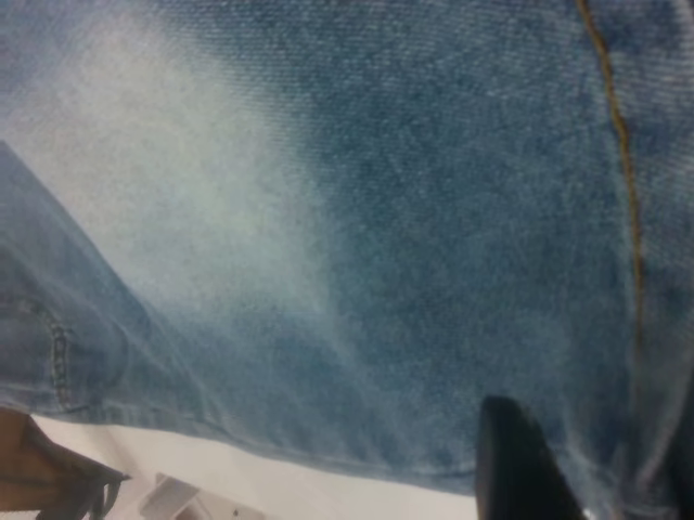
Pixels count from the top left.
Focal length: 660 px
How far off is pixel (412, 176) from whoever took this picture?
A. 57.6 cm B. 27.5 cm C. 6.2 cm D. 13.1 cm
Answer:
D
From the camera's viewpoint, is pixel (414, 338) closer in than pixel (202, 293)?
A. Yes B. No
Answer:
A
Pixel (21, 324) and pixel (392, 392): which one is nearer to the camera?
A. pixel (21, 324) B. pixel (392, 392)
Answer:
B
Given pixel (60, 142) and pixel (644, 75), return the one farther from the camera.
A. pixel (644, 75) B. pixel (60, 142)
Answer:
B
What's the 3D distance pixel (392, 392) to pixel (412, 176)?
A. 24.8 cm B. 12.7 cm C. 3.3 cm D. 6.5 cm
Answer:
D
